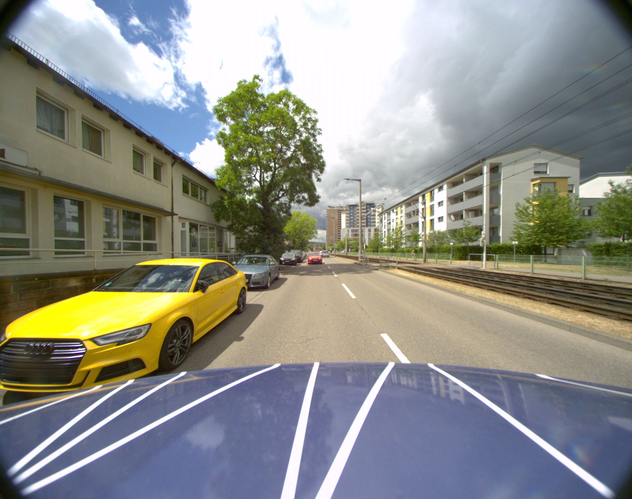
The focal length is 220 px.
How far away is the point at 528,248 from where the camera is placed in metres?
24.5

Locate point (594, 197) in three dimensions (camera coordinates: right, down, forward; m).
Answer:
(40.33, -7.88, 32.26)

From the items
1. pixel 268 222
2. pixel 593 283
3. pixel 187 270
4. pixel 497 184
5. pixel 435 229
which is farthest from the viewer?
pixel 435 229

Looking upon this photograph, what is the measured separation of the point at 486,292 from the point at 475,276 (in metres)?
5.86

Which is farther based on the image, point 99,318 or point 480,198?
point 480,198

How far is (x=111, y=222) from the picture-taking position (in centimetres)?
909

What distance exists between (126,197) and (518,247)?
34.6 meters

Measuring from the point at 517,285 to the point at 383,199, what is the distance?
16141mm

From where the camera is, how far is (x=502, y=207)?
95.3 ft

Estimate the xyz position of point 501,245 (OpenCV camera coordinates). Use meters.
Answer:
(21.52, -0.80, 25.96)

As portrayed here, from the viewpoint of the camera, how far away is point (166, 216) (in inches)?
458

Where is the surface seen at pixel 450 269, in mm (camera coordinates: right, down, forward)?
(10543, 1396, 17545)

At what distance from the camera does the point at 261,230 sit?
18462 mm

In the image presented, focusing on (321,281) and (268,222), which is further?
(268,222)

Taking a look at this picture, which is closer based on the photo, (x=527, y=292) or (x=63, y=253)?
(x=63, y=253)

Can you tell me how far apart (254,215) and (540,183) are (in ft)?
102

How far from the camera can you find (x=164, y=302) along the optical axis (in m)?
3.25

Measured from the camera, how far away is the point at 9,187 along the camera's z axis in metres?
5.86

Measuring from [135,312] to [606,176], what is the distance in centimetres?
5238

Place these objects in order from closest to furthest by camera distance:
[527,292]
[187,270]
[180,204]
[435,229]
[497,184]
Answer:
[187,270] < [527,292] < [180,204] < [497,184] < [435,229]

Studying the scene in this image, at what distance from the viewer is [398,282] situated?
35.1ft

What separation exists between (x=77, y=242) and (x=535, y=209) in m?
35.6

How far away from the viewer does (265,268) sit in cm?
967
